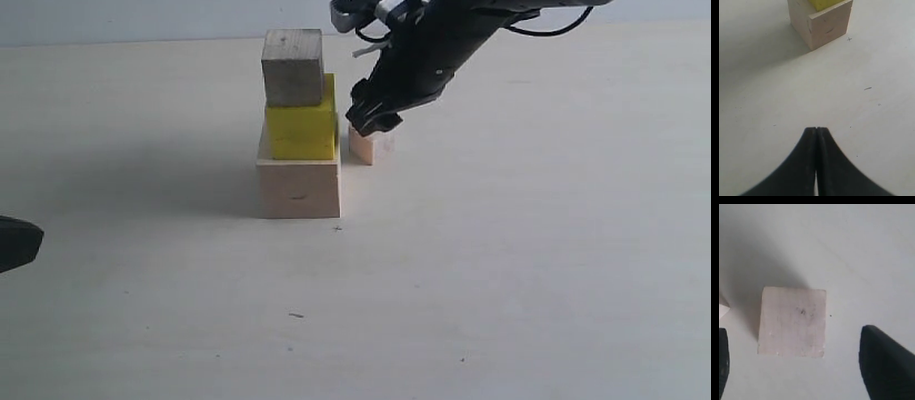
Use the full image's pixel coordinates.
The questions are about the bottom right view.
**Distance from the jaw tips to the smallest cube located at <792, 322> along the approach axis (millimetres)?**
28

